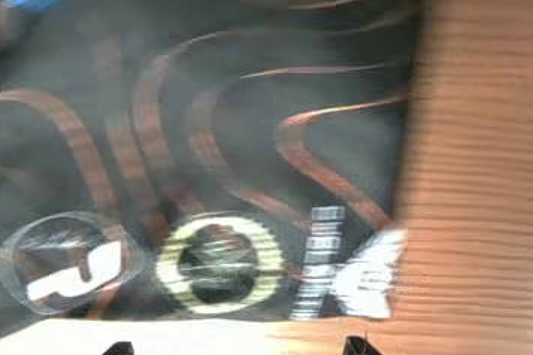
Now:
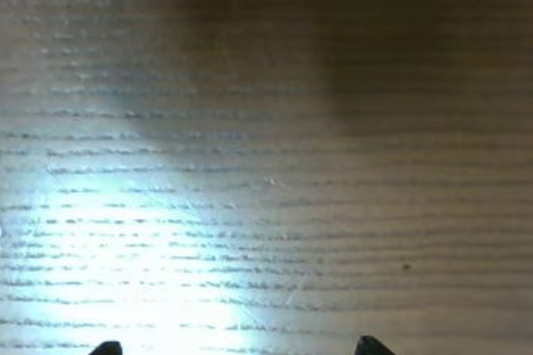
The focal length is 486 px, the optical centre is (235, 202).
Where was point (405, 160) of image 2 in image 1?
[462, 235]
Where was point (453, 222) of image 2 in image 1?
[486, 279]
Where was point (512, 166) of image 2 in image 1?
out of view
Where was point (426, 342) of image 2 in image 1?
out of view
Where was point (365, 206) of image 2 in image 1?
[427, 264]
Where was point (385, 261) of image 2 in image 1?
[434, 302]
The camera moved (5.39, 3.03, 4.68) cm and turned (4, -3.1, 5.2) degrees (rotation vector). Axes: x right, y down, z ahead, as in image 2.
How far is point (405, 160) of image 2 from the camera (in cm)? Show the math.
In image 1: (462, 235)
Lens distortion: small
Without the rotation = (462, 235) rotated by (-4, 3.1, -5.2) degrees = (500, 248)
Shift in x = 500 - 405 = 95 px
Pixels from centre = 500 - 235 = 265 px
Depth = (focal length × move right - pixels from centre × move ahead) / shift = (486 × 5.39 - 265 × 4.68) / 95 = (2619.54 - 1240.2) / 95 = 1379.34 / 95 = 14.5 cm
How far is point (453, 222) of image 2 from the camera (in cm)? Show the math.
In image 1: (486, 279)
Lens distortion: small
Without the rotation = (486, 279) rotated by (-4, 3.1, -5.2) degrees = (532, 292)
Shift in x = 532 - 453 = 79 px
Pixels from centre = 532 - 235 = 297 px
Depth = (focal length × move right - pixels from centre × move ahead) / shift = (486 × 5.39 - 297 × 4.68) / 79 = (2619.54 - 1389.96) / 79 = 1229.58 / 79 = 15.6 cm
